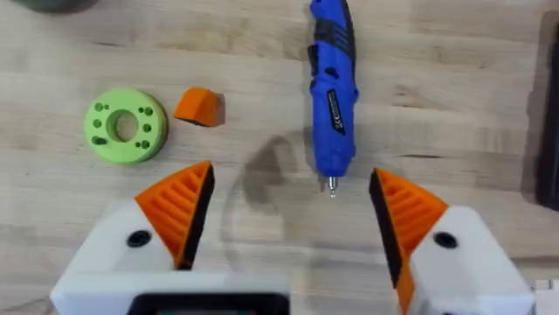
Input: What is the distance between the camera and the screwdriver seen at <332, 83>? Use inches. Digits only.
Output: 13.7
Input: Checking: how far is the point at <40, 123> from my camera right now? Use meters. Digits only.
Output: 0.388
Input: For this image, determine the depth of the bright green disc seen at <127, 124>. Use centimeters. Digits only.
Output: 38.7
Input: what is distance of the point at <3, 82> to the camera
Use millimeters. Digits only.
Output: 388
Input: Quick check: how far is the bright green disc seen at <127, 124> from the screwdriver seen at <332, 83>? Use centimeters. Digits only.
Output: 24.9
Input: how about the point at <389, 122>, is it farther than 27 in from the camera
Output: no
